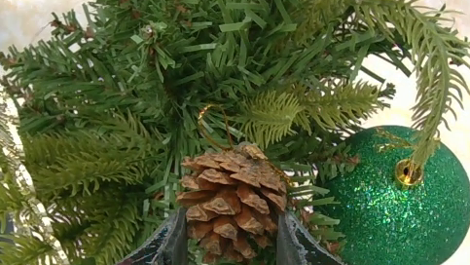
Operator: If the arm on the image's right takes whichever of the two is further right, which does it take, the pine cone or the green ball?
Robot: The green ball.
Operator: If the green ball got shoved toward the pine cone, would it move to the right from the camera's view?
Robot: No.
